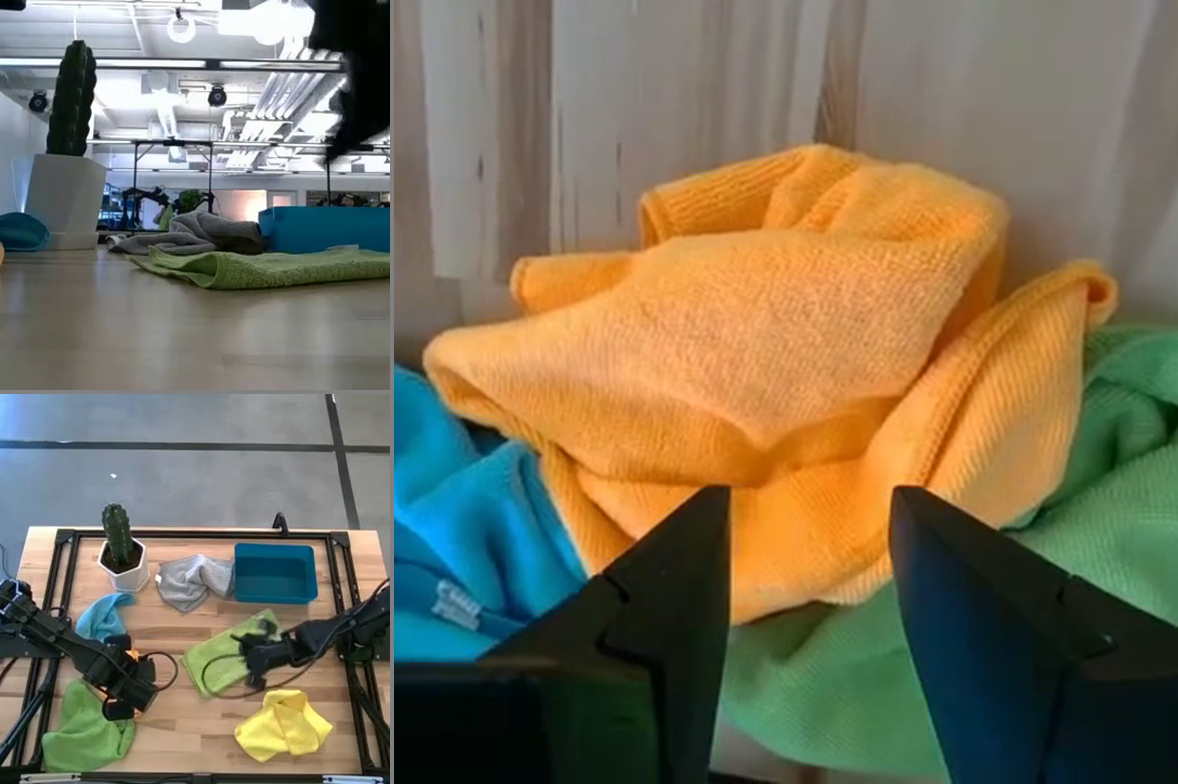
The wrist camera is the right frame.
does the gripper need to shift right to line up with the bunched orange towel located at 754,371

no

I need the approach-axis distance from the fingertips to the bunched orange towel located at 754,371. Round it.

10 centimeters

